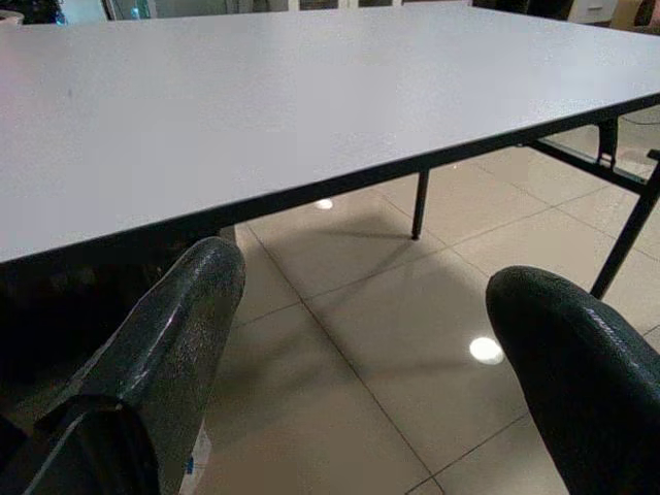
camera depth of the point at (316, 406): 89.8 cm
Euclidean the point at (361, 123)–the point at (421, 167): 7.3 cm
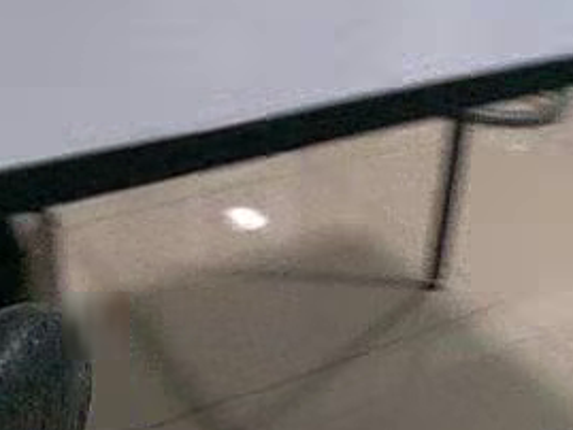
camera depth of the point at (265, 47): 33.8 cm
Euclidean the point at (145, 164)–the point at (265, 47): 9.0 cm
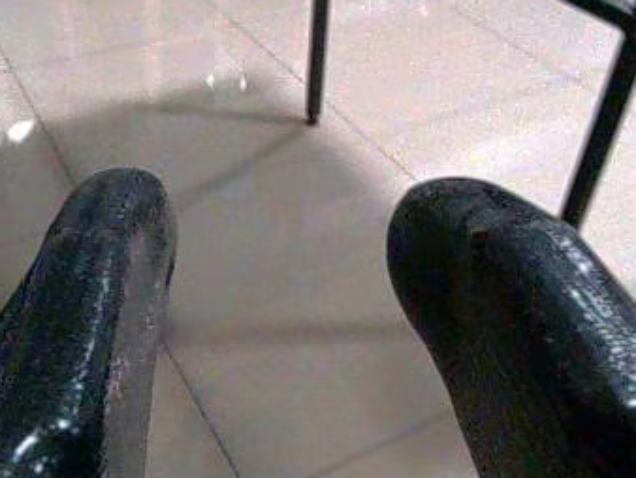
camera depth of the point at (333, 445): 93.9 cm
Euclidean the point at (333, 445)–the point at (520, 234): 89.2 cm
